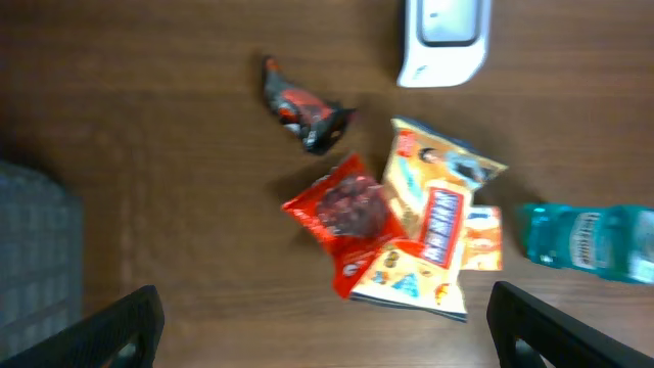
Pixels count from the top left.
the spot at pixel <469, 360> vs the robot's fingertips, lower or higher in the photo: Lower
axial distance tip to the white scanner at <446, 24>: 33 cm
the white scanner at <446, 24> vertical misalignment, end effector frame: Up: 7 cm
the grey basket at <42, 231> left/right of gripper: Left
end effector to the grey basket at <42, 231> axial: 19 cm
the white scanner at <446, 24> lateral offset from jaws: Right: 13 cm
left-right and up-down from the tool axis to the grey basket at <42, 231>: Left: 27 cm, down: 11 cm
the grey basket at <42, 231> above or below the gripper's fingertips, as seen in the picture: Above
